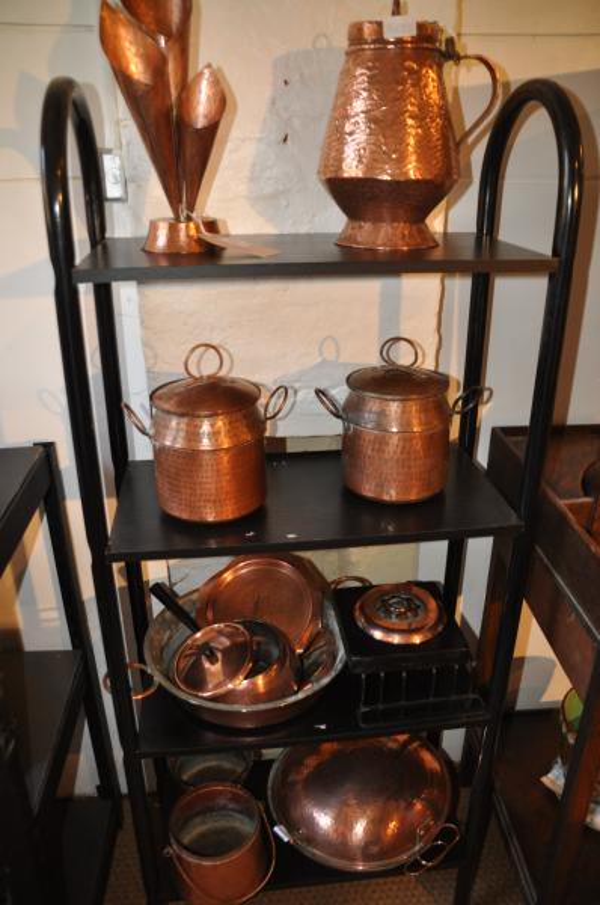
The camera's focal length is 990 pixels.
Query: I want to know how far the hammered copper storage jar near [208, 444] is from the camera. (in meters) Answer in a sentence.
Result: The hammered copper storage jar near [208, 444] is at a depth of 1.438 meters.
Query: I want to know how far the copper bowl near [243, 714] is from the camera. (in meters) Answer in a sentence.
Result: The copper bowl near [243, 714] is at a depth of 1.631 meters.
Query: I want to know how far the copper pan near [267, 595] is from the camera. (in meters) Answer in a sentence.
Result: The copper pan near [267, 595] is at a depth of 1.813 meters.
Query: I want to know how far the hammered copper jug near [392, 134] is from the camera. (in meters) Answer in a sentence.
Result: The hammered copper jug near [392, 134] is at a depth of 1.383 meters.
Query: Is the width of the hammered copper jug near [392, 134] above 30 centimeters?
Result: no
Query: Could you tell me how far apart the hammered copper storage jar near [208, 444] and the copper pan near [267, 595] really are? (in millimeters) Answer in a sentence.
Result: In the real scene, the hammered copper storage jar near [208, 444] and the copper pan near [267, 595] are separated by 469 millimeters, point to point.
